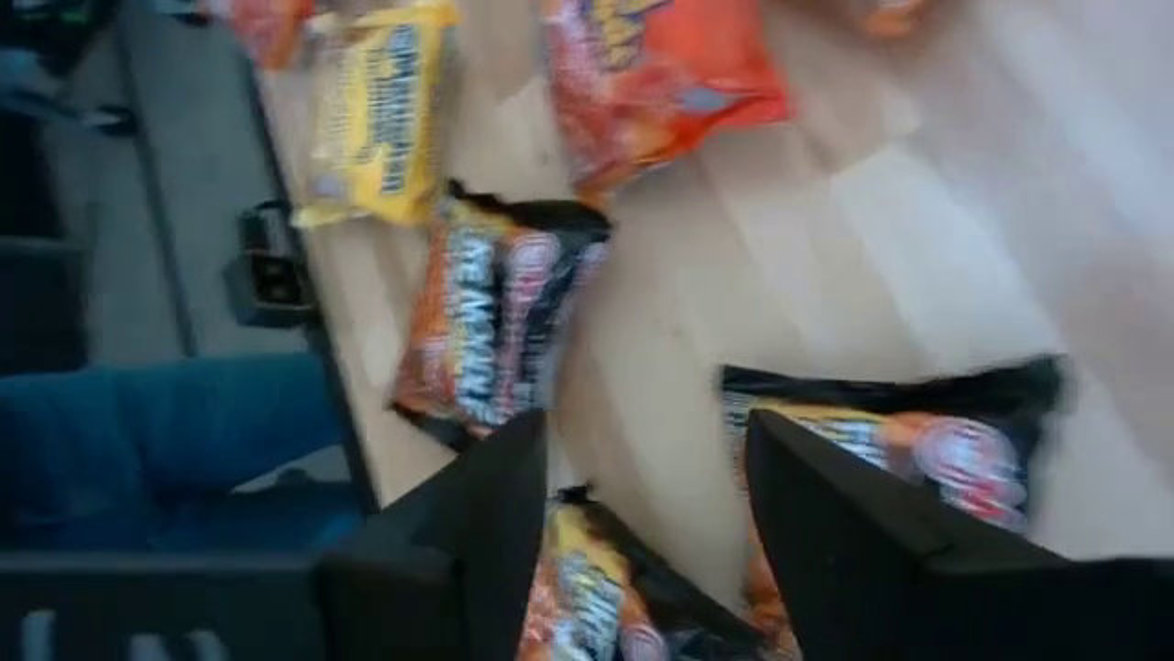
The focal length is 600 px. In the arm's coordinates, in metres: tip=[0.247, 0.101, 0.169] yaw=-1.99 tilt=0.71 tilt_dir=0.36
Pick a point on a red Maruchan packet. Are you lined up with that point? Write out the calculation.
Red Maruchan packet: pixel (520, 250)
Going straight down, the gripper lands at: (830, 419)
Error right in the image: about -0.130 m
Error up in the image: about 0.081 m
Image right, in the arm's axes = (cos(yaw), sin(yaw)) = (cos(-1.99), sin(-1.99)) = (-0.407, -0.913)
Image up, in the arm's axes = (-sin(yaw), cos(yaw)) = (0.913, -0.407)
Move = error right * image right + error up * image up = -0.130 * (-0.407, -0.913) + 0.081 * (0.913, -0.407) = (0.127, 0.086) m
Goal = tip + move = (0.247, 0.101) + (0.127, 0.086) = (0.374, 0.187) m
Length of the move = sqrt(0.127^2 + 0.086^2) = 0.153 m
Lined up (within 0.02 m)? 0.153 >= 0.02, so no
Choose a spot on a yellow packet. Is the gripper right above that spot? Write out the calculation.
Yellow packet: pixel (386, 56)
Going straight down, the gripper lands at: (830, 419)
Error right in the image: about -0.224 m
Error up in the image: about 0.207 m
Image right, in the arm's axes = (cos(yaw), sin(yaw)) = (cos(-1.99), sin(-1.99)) = (-0.407, -0.913)
Image up, in the arm's axes = (-sin(yaw), cos(yaw)) = (0.913, -0.407)
Move = error right * image right + error up * image up = -0.224 * (-0.407, -0.913) + 0.207 * (0.913, -0.407) = (0.280, 0.120) m
Goal = tip + move = (0.247, 0.101) + (0.280, 0.120) = (0.527, 0.221) m
Length of the move = sqrt(0.280^2 + 0.120^2) = 0.305 m
Lined up (within 0.02 m)? 0.305 >= 0.02, so no
